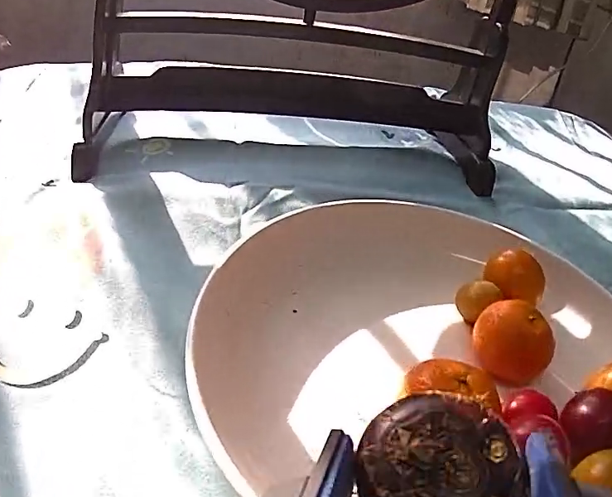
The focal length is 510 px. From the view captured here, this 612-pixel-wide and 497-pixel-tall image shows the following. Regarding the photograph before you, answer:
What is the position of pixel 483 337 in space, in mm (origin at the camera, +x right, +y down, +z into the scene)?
(89, 45, 243)

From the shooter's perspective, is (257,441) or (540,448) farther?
(257,441)

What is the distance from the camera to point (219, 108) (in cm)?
43.7

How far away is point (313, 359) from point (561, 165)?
414 millimetres

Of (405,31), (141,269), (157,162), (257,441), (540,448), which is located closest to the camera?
(540,448)

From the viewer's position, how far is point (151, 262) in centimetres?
29.3

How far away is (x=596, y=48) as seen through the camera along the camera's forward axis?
1.03m

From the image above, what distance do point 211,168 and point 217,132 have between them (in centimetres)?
8.1

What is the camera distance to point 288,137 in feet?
1.53

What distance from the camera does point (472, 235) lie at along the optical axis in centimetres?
32.2

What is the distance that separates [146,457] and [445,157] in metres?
0.40

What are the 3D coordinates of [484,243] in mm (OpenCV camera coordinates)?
(116, -5, 321)

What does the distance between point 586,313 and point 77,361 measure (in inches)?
11.77

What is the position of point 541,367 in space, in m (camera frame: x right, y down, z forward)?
(0.118, 0.060, 0.234)

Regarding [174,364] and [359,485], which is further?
[174,364]

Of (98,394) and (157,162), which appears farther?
(157,162)

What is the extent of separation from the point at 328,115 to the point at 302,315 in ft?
0.80

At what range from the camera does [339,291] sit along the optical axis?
0.938 ft

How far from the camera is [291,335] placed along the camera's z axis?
0.834ft

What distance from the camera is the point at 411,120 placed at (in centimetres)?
46.5

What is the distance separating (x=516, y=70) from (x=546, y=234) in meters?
0.85

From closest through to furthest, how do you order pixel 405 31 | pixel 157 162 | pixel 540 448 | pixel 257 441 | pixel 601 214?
1. pixel 540 448
2. pixel 257 441
3. pixel 157 162
4. pixel 601 214
5. pixel 405 31

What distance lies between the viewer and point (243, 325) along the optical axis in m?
0.24
